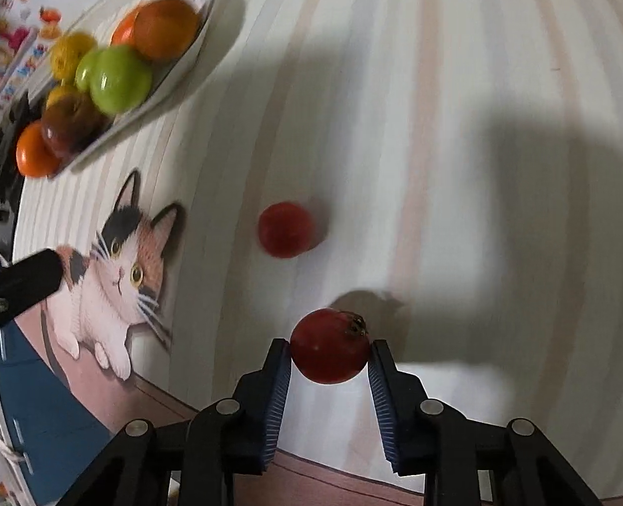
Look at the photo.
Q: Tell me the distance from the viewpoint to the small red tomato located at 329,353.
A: 10.5 centimeters
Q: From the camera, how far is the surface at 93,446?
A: 104.4 centimeters
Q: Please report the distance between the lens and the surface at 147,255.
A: 19.5 centimeters
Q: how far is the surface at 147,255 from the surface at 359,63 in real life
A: 18.4 centimeters
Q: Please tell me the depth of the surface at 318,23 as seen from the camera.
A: 16.7 centimeters
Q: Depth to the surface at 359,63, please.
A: 15.3 centimeters
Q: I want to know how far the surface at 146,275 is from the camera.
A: 19.4 centimeters
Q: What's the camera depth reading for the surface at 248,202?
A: 16.7 centimeters
